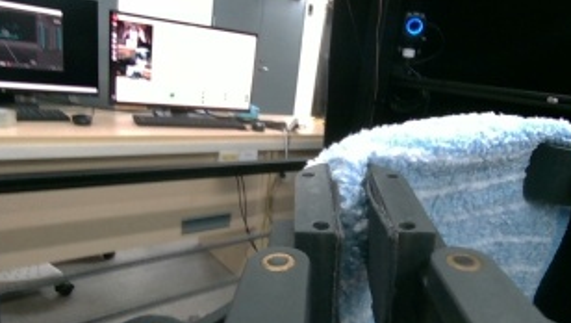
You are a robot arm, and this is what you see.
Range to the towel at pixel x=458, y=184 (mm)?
Estimated at 140 mm.

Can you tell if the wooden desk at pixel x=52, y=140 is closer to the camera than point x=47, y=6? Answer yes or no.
Yes

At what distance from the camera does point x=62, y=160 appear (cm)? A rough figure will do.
It's 122 cm away.

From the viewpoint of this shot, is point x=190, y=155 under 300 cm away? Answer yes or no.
Yes

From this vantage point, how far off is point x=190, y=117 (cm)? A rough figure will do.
171 cm or so.

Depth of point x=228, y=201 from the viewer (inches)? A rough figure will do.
Around 65 in.

